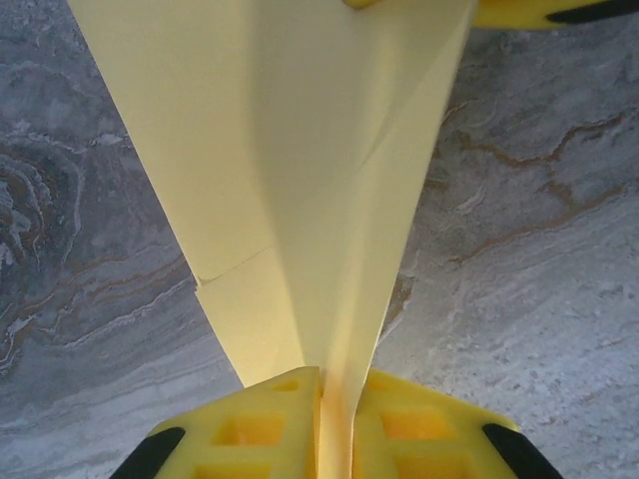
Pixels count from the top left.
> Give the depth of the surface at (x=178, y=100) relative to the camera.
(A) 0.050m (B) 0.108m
(B) 0.108m
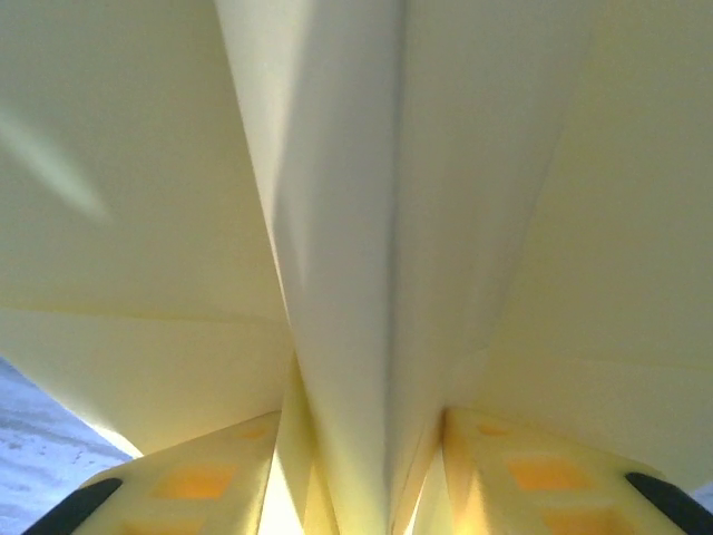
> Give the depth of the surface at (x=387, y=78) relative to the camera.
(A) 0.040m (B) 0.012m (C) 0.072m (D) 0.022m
(C) 0.072m
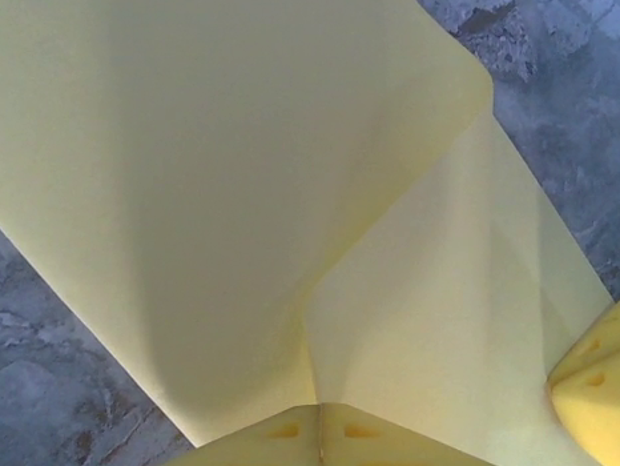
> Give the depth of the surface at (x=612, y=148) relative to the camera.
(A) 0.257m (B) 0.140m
(B) 0.140m
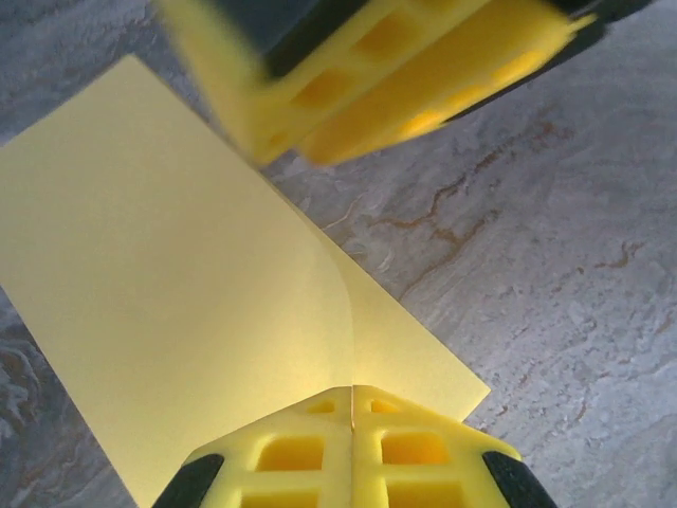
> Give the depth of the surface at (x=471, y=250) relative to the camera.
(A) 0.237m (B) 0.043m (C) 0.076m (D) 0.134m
(D) 0.134m
